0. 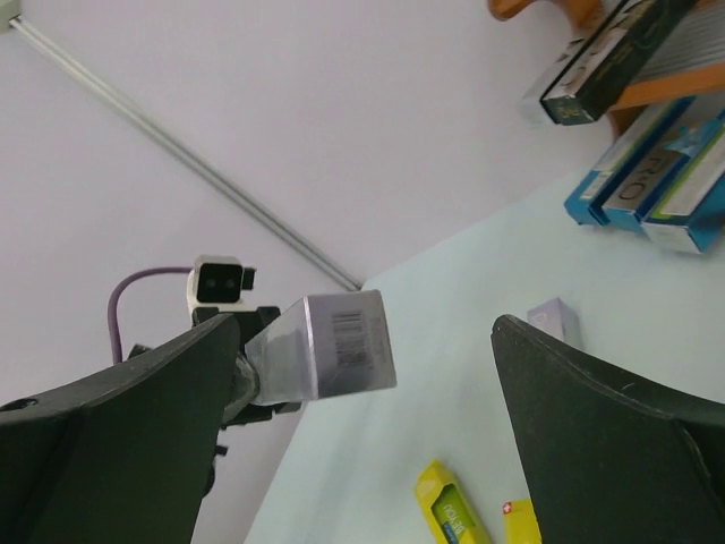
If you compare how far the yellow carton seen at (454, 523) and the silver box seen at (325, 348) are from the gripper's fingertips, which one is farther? the yellow carton
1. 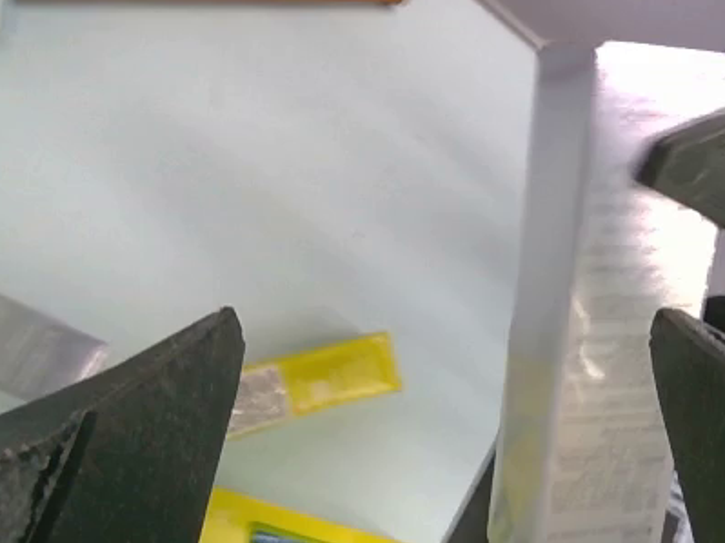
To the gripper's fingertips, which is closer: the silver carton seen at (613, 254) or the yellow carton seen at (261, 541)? the silver carton
